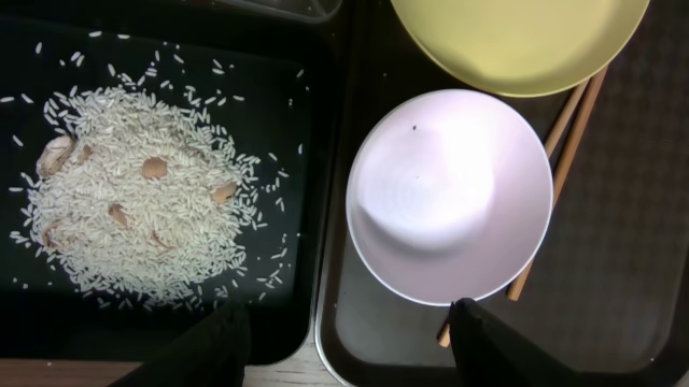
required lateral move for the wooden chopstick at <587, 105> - Right.
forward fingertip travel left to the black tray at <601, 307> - 13.0 centimeters.
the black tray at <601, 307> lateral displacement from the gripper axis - Right 19.5 centimeters.
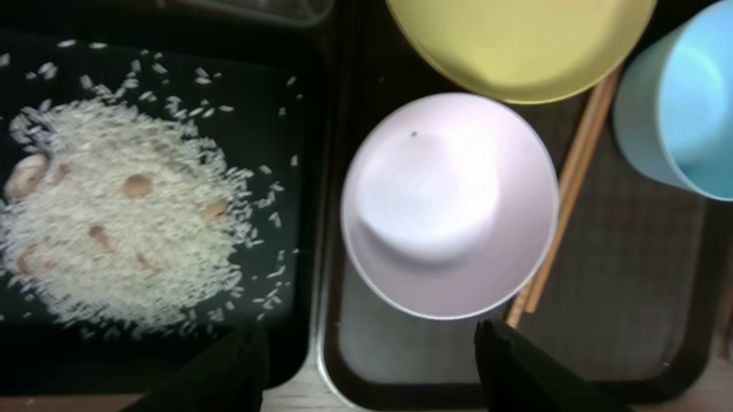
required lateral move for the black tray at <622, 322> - Right.
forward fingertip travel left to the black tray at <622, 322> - 14.0 centimeters.
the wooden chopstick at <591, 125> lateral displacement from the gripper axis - Right 15.2 centimeters.
